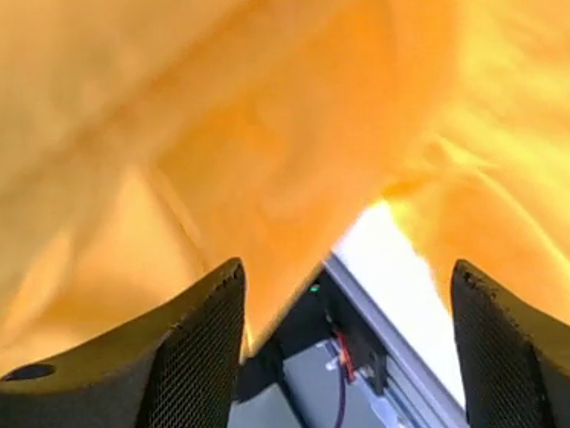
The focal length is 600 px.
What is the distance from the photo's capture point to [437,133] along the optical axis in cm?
28.2

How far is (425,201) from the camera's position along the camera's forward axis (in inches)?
12.07

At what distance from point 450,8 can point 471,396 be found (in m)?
0.17

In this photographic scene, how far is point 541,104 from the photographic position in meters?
0.22

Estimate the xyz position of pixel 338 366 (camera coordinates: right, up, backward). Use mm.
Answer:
(57, -158, -632)

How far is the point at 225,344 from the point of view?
0.14 meters

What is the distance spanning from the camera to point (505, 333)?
10.0 cm

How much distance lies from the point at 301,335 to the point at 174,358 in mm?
460

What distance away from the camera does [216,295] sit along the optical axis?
5.04 inches

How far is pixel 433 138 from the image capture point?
0.935 feet

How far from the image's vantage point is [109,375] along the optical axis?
8.1 centimetres

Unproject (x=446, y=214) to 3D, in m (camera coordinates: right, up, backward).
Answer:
(0.082, 0.000, -0.299)

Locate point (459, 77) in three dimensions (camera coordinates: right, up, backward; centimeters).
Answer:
(7.6, 6.0, -25.2)

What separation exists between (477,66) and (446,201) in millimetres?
78

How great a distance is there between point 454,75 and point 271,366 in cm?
34.7

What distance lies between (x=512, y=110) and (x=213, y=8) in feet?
0.49

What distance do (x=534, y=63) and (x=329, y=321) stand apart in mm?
396

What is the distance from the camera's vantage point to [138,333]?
10.2 centimetres
